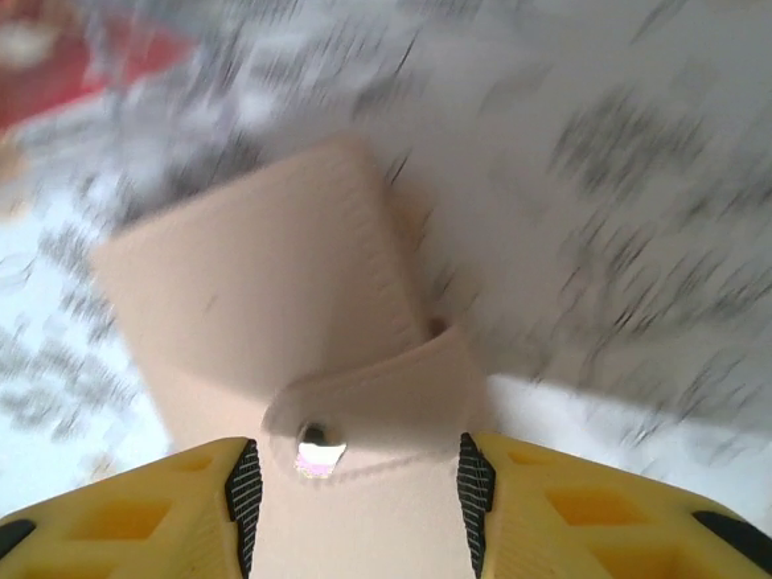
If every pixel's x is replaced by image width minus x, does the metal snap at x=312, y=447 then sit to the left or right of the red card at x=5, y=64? left
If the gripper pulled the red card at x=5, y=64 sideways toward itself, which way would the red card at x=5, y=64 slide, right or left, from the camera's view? right
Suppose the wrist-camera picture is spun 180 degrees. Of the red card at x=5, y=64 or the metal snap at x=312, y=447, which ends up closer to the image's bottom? the red card
